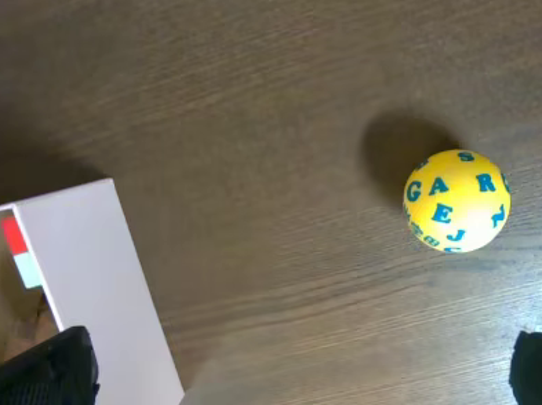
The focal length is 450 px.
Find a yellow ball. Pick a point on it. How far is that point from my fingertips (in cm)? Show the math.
Where the fingertips would meet: pixel (308, 352), depth ≈ 9.5 cm
Yellow ball: pixel (458, 199), depth ≈ 26.1 cm
Ahead = object depth − fingertip depth = 26.1 − 9.5 = 16.6 cm
Right of the fingertips ≈ 8.7 cm
Down from the fingertips ≈ -2.9 cm
Straight-line distance = √(ahead² + right² + down²) = √(16.6² + 8.7² + (-2.9)²) = 19.0 cm
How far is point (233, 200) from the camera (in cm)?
33.5
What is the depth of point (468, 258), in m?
0.330
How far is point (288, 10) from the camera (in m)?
0.312
